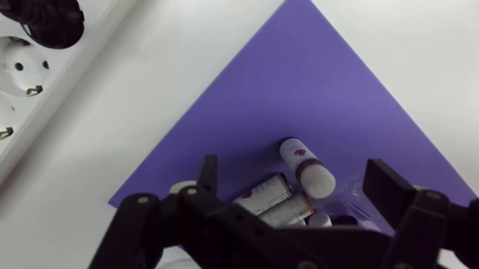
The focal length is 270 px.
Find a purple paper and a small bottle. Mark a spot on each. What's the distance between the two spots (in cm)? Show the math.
Purple paper: at (296, 89), depth: about 24.9 cm
Small bottle: at (315, 178), depth: about 19.3 cm
Gap in the image plane: about 7.2 cm
Depth gap = 24.9 - 19.3 = 5.6 cm
Total distance = sqrt(gap in the image plane^2 + depth gap^2) = sqrt(7.2^2 + 5.6^2) = 9.1 cm
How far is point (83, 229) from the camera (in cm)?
27.0
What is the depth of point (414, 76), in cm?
25.9
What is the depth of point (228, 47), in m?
0.230
